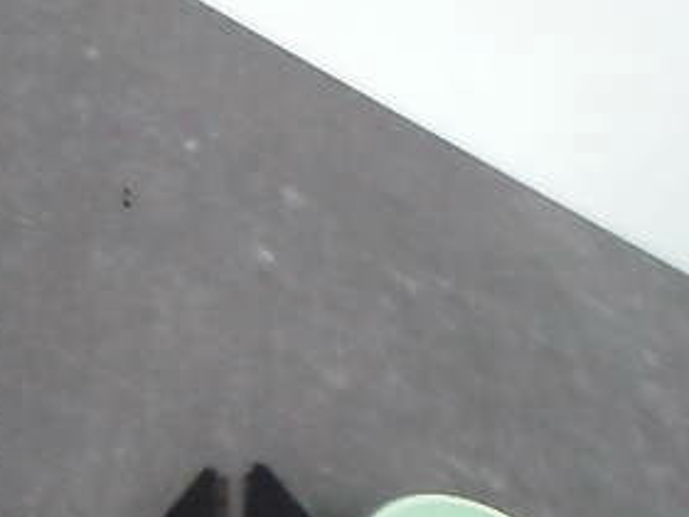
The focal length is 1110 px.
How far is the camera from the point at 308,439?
18.11 inches

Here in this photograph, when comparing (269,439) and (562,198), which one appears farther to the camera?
(562,198)

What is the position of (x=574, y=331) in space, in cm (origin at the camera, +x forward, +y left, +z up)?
(69.7, -13.9, -4.4)

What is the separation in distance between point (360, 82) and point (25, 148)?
33.5 centimetres

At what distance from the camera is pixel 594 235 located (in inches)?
33.46

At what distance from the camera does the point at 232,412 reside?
0.445 m

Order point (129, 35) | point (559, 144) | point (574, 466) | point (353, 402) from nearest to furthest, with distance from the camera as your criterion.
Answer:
point (353, 402)
point (574, 466)
point (129, 35)
point (559, 144)

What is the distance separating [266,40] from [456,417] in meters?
0.333

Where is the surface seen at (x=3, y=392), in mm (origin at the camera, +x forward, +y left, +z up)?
(378, 117, -46)

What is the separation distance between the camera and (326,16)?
0.755 metres

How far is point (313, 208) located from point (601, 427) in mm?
195

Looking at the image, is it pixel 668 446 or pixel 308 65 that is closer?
pixel 668 446

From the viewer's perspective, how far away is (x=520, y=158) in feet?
2.713

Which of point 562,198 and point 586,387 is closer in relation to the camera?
point 586,387

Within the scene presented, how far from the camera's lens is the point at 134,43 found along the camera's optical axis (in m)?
0.641

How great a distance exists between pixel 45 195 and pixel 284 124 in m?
0.230

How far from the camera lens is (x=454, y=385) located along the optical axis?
0.563m

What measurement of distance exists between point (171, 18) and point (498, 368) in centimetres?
30.0

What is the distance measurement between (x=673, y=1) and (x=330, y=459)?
0.458 meters

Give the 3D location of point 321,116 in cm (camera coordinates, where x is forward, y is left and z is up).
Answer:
(72.0, 1.5, 9.2)

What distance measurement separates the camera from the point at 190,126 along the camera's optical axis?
60.6 cm

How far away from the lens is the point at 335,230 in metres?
0.615

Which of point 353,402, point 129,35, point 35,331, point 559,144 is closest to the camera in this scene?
point 35,331
